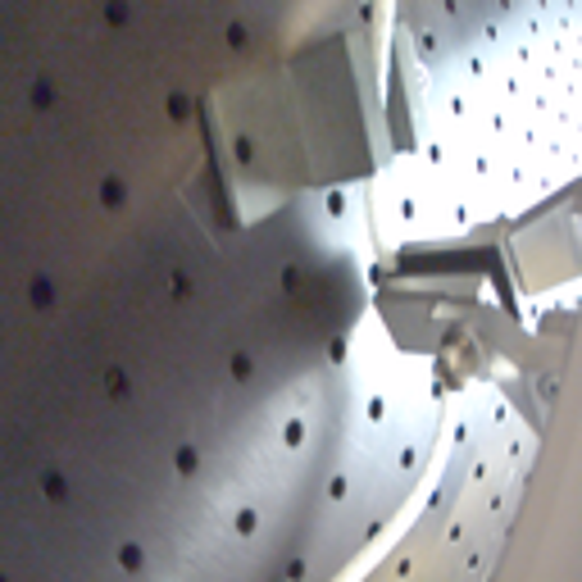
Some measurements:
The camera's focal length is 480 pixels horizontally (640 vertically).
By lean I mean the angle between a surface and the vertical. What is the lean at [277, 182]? 89 deg
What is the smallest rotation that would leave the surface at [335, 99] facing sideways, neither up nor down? 1 deg
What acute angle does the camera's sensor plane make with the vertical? 54 deg
